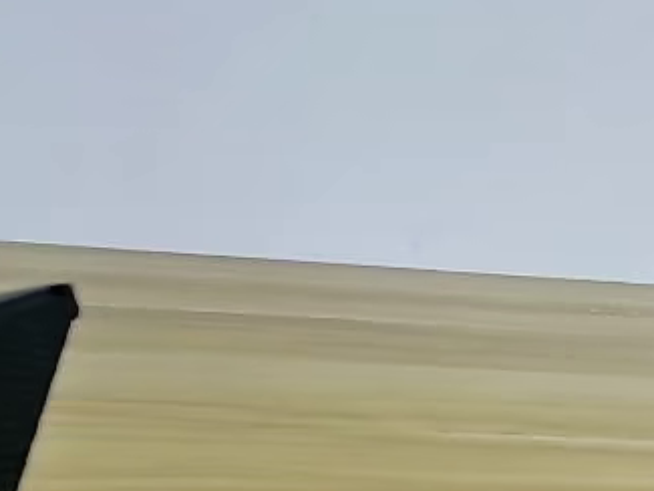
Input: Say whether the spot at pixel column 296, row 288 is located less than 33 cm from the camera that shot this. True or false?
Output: false
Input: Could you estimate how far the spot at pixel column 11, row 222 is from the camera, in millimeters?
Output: The depth is 662 mm.
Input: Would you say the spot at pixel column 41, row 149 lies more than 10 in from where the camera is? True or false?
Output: true
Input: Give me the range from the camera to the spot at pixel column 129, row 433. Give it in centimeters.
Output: Close to 36.0 cm.
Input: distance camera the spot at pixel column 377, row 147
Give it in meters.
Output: Roughly 0.686 m.
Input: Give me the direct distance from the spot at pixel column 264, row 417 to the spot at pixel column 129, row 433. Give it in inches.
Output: Best guess: 3.3 in.
